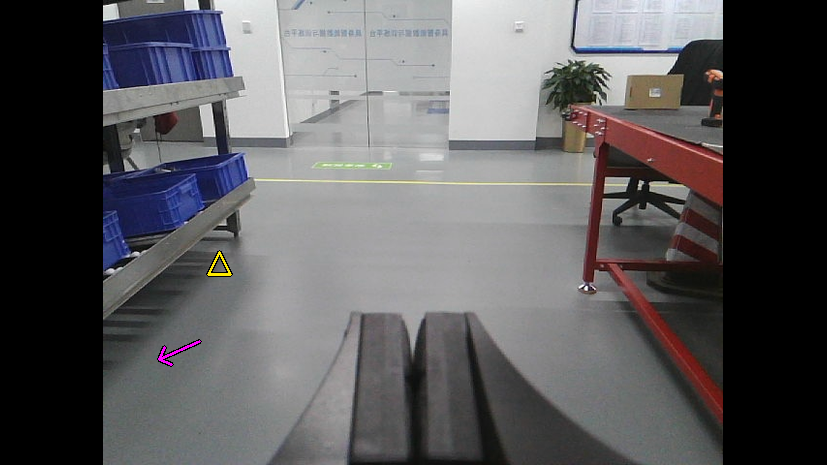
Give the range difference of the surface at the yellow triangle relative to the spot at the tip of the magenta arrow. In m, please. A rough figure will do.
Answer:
around 0.8 m
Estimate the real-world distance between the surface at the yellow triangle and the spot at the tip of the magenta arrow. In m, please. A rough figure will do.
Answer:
around 0.8 m
